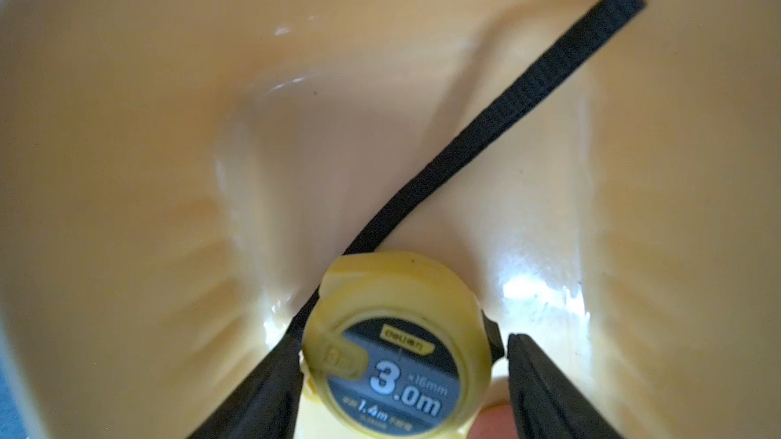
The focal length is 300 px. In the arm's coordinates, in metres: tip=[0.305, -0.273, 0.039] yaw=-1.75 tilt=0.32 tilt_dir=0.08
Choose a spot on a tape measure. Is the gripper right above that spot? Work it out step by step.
Tape measure: at (399, 357)
Going straight down, the gripper lands at: (400, 354)
Error right in the image: about 0.000 m
Error up in the image: about 0.004 m
Image right, in the arm's axes = (cos(yaw), sin(yaw)) = (cos(-1.75), sin(-1.75)) = (-0.178, -0.984)
Image up, in the arm's axes = (-sin(yaw), cos(yaw)) = (0.984, -0.178)
Move = error right * image right + error up * image up = 0.000 * (-0.178, -0.984) + 0.004 * (0.984, -0.178) = (0.004, -0.001) m
Target = tip + move = (0.305, -0.273) + (0.004, -0.001) = (0.309, -0.274) m
Distance to move = sqrt(0.004^2 + (-0.001)^2) = 0.004 m
Lined up (within 0.02 m)? 0.004 < 0.02, so yes
